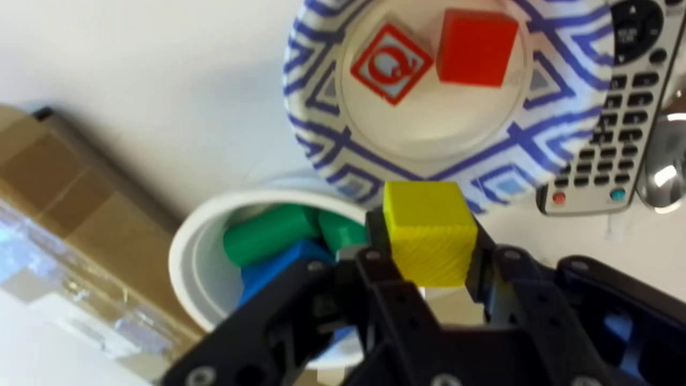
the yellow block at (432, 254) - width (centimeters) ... 3.2
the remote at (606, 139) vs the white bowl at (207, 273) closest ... remote
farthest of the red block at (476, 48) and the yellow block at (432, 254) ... red block
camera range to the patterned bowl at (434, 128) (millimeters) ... 231
